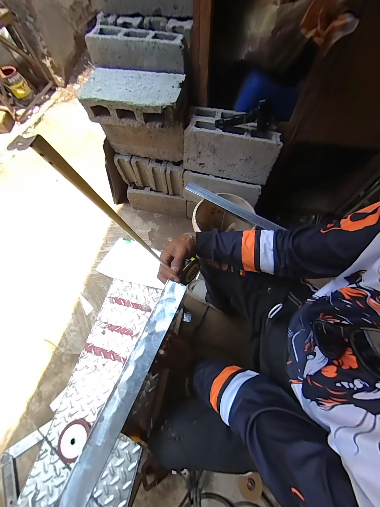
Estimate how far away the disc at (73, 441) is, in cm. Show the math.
Endpoints: (84, 418), (62, 461)
True size ~ 14.6 cm
Size in pixels = sqrt((84 - 62)**2 + (461 - 418)**2) = 48 px
Focal length ~ 180 px
Depth = focal length * true size / size in pixels = 180 * 14.6 / 48 = 54.8 cm
